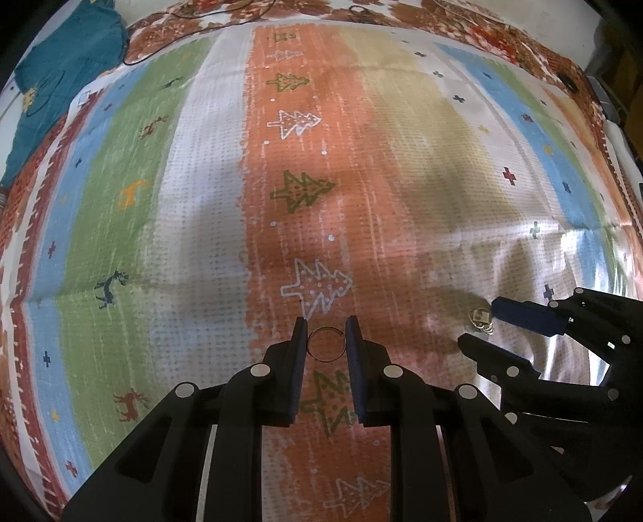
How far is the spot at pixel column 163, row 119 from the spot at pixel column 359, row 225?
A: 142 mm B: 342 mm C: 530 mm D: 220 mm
D
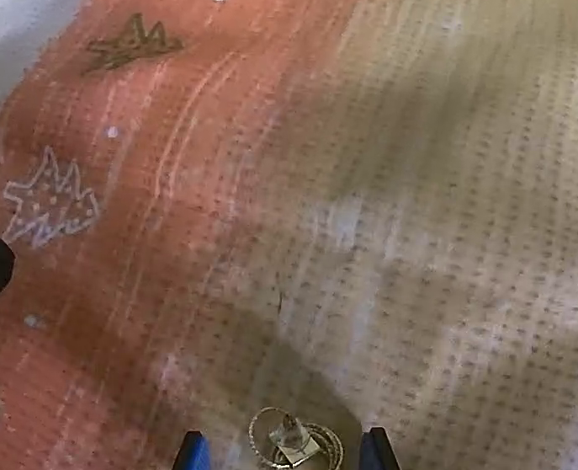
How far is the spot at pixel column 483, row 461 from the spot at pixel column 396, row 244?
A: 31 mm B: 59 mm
B
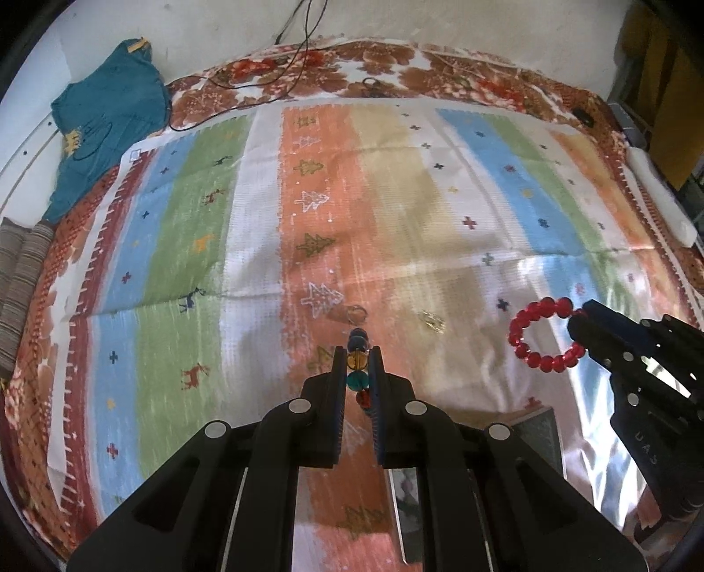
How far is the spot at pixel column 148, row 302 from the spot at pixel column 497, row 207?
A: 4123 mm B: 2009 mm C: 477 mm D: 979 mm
C
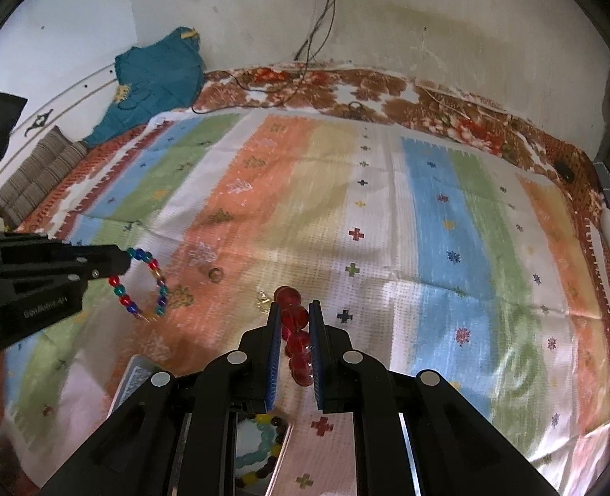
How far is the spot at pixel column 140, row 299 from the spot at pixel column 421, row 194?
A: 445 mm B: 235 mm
A
